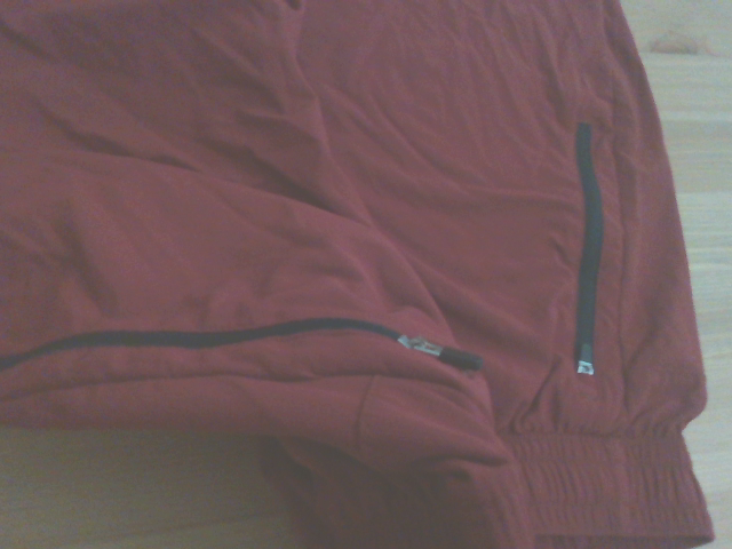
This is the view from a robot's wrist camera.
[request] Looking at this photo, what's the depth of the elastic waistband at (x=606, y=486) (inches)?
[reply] 12.1
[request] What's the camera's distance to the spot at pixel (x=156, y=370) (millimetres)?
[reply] 259
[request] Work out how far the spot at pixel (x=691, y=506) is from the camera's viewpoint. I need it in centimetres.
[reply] 31.1
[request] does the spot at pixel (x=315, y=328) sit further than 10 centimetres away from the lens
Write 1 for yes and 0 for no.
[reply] 1
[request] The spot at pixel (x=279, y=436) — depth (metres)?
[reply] 0.246
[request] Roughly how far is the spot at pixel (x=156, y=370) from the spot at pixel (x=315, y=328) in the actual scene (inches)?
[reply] 2.4
